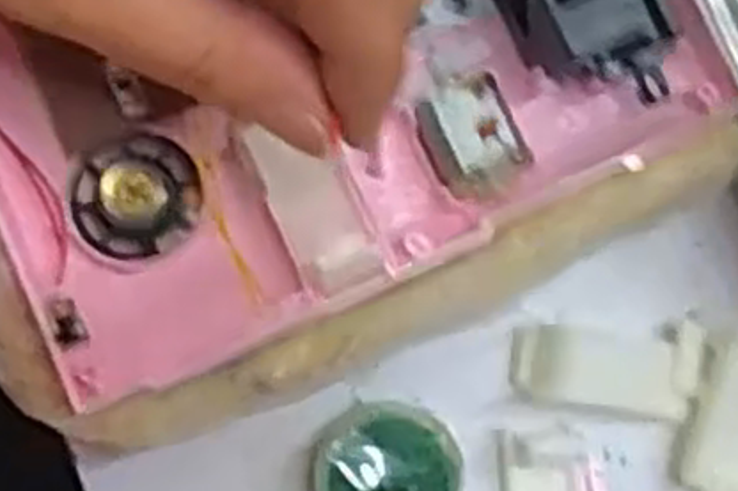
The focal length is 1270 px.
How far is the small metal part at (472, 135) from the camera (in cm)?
28.0
